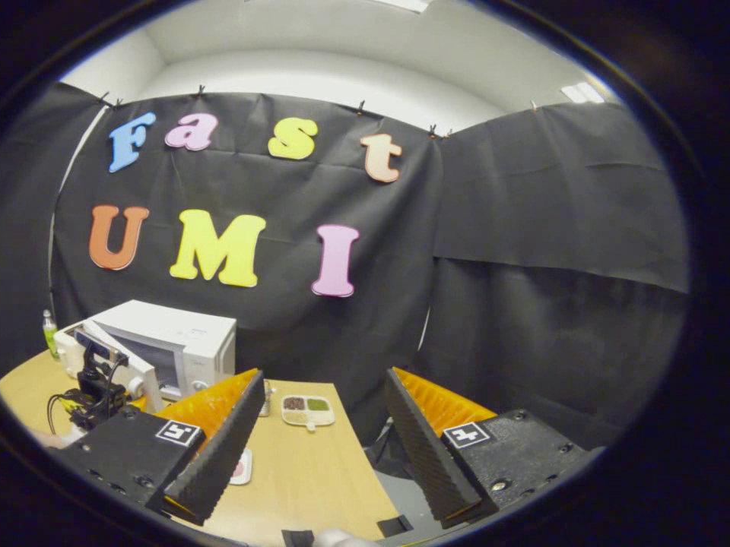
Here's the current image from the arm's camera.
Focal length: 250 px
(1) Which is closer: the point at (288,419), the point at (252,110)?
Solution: the point at (288,419)
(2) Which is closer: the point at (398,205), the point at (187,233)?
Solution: the point at (187,233)
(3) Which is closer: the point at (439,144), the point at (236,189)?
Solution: the point at (236,189)
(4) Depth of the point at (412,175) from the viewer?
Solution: 105.9 cm
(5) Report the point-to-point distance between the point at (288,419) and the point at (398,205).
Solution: 100.8 cm
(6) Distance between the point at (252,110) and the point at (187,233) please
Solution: 74.7 cm
